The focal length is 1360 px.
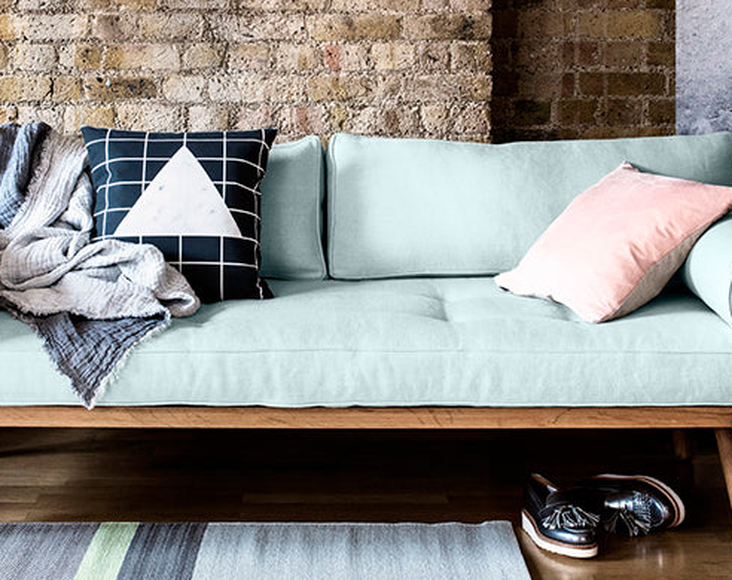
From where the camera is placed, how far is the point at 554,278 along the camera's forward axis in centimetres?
299

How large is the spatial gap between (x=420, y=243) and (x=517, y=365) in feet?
2.17

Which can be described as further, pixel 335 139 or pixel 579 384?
pixel 335 139

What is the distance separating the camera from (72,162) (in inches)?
131

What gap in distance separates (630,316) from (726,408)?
0.90 feet

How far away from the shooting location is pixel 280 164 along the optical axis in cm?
340

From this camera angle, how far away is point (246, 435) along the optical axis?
12.1 feet

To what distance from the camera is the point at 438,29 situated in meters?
3.74

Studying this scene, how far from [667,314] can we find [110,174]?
134cm

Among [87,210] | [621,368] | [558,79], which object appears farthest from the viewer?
[558,79]

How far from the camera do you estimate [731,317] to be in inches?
109

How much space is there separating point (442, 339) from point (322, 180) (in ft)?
2.62

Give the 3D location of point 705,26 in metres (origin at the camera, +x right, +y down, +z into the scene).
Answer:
(1.00, -0.78, 3.97)

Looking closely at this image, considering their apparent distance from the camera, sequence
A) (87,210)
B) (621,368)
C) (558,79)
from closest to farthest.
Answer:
(621,368)
(87,210)
(558,79)

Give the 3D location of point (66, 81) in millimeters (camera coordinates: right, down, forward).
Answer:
(-842, -586, 3753)

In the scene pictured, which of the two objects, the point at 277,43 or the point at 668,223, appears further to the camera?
the point at 277,43

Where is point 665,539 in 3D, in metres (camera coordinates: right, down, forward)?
(0.63, 0.52, 2.93)

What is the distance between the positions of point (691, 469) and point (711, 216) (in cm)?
75

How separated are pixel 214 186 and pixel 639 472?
1250mm

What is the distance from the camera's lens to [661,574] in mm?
2754

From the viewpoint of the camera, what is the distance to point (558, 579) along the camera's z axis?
8.96 ft

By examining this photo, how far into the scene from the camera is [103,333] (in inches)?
110

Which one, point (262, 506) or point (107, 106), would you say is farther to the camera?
point (107, 106)
